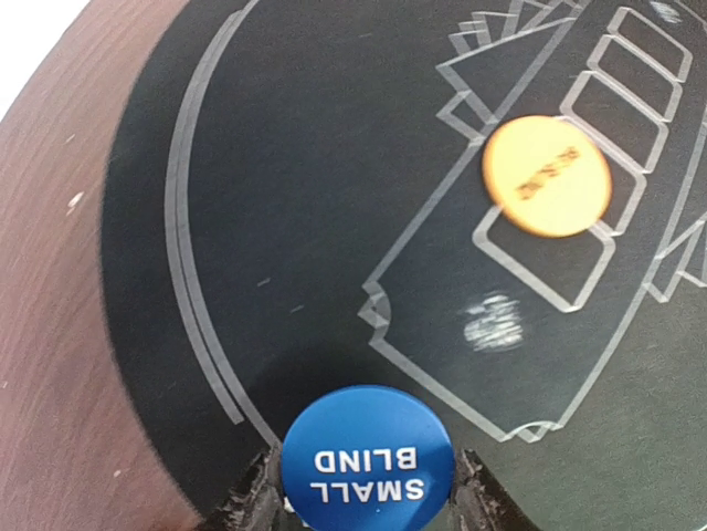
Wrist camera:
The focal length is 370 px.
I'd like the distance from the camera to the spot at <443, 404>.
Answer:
0.120 m.
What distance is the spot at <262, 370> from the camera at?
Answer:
0.129 m.
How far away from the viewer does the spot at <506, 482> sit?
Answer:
0.112 m.
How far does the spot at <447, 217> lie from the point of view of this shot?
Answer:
0.129 m.
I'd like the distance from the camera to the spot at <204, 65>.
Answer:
0.156 m.
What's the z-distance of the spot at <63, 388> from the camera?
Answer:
0.142 m.
